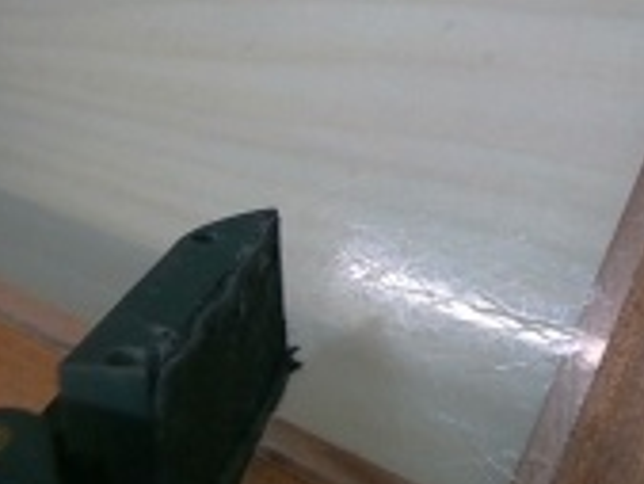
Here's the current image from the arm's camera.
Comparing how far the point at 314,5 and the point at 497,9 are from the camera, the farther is the point at 314,5.
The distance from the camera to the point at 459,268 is 15 cm.
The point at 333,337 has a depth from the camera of 16 cm.
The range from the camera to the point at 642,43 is 14 cm.
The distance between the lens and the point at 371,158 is 16 cm.
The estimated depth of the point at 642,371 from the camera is 9 cm.
